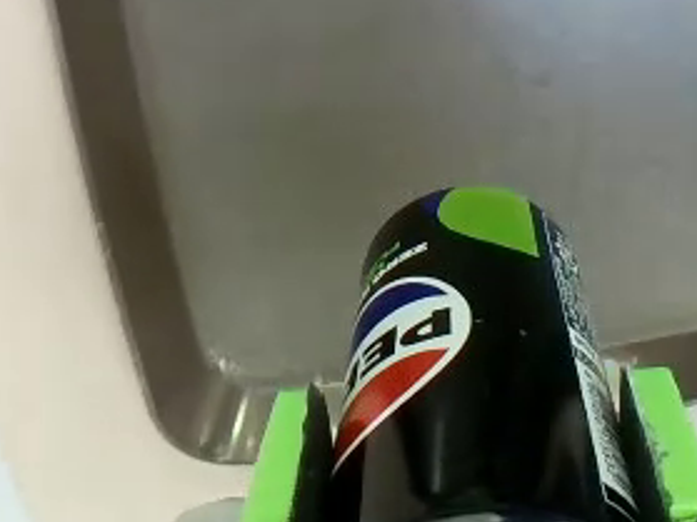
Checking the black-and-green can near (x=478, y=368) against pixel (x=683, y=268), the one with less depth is the black-and-green can near (x=478, y=368).
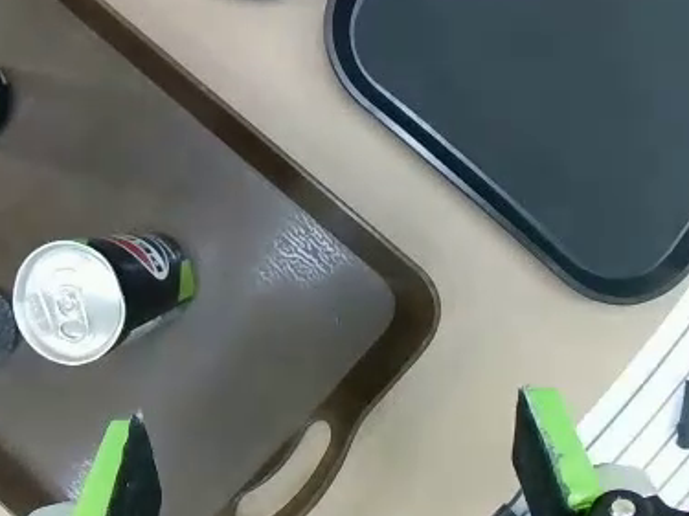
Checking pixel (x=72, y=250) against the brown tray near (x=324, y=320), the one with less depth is pixel (x=72, y=250).
